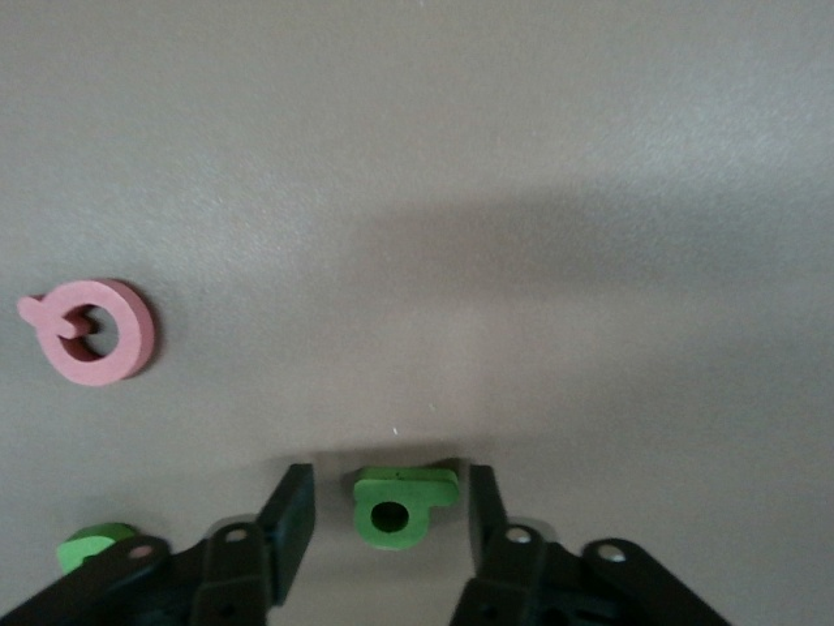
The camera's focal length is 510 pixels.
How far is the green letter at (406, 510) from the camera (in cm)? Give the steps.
Actual size ~ 2.5 cm
Edges: (405, 467), (407, 548)
Size in pixels = sqrt((407 - 405)**2 + (548 - 467)**2) = 81 px
Depth = focal length * actual size / size in pixels = 510 * 2.5 / 81 = 15.7 cm
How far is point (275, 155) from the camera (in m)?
0.148
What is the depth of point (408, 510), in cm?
15.6
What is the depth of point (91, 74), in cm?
14.5
